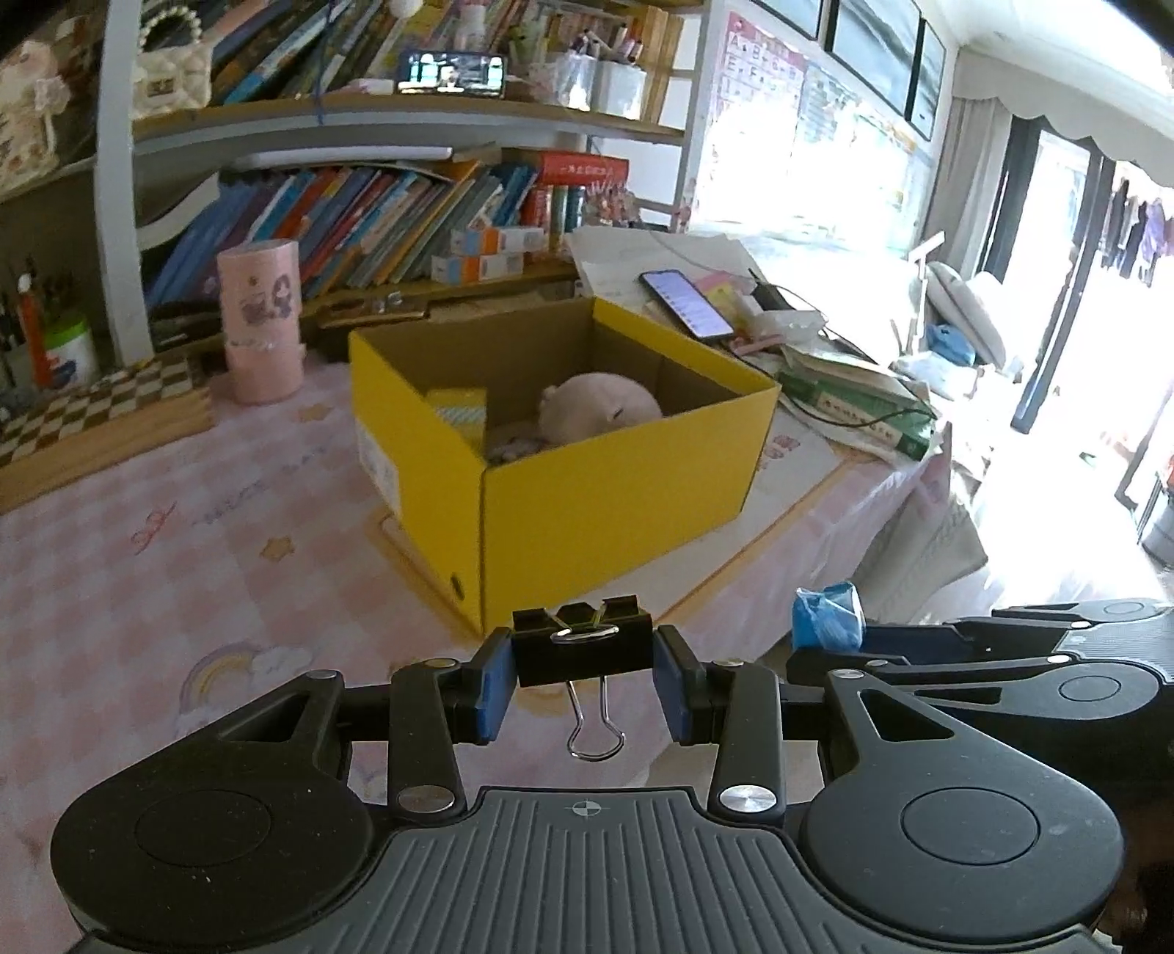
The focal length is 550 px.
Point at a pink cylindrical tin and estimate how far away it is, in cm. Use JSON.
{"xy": [261, 323], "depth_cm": 45.2}
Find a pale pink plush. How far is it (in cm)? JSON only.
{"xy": [599, 408], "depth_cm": 36.3}
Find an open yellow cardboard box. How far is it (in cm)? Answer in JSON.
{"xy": [617, 485], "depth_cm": 30.6}
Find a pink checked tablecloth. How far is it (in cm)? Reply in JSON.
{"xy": [147, 558], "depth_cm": 30.7}
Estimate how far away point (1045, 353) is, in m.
2.825
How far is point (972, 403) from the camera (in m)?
1.856
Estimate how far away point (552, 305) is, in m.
0.467
